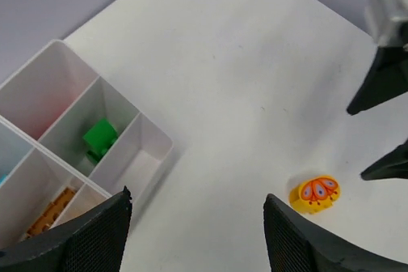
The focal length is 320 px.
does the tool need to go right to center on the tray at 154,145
no
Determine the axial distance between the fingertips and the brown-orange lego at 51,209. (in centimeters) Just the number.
9.9
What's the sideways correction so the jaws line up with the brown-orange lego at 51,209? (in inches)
6.7 to the left
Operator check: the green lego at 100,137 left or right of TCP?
left
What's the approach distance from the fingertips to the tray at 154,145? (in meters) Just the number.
0.182
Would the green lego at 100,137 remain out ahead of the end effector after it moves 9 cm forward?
yes
